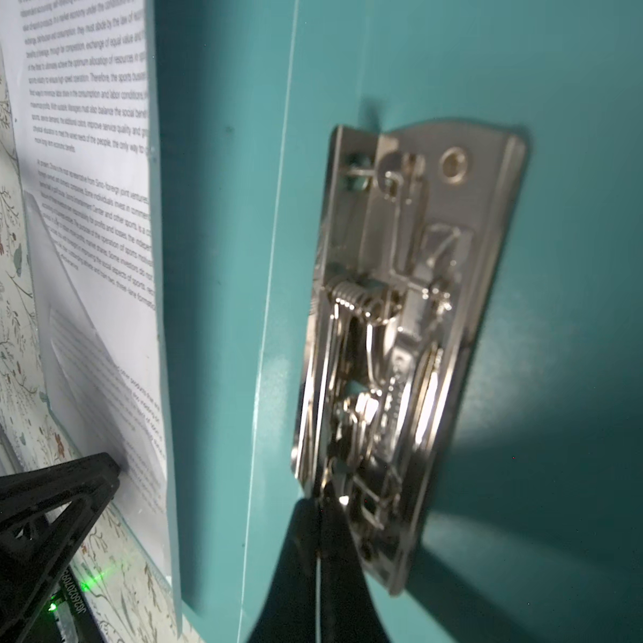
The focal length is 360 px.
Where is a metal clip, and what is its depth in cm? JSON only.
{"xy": [423, 184], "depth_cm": 6.5}
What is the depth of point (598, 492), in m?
0.059
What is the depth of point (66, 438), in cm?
25.9
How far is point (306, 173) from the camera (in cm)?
8.3
